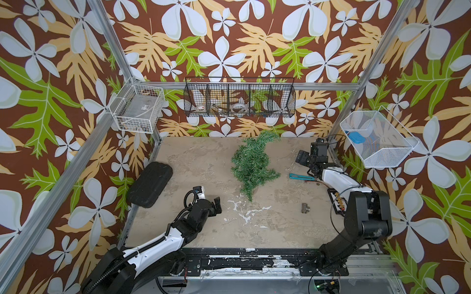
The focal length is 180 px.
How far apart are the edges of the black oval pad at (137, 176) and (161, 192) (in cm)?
16.4
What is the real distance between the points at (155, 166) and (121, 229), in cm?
34.5
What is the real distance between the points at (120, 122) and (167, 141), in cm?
46.2
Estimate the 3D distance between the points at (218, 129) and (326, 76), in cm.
69.4
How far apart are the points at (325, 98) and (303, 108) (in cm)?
12.4
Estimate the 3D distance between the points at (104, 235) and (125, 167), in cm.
31.1
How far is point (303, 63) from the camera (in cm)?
87.9
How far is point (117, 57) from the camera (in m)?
0.825
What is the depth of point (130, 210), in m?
0.960
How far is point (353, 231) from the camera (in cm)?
48.5
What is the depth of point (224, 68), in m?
0.895
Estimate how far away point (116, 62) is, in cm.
83.5
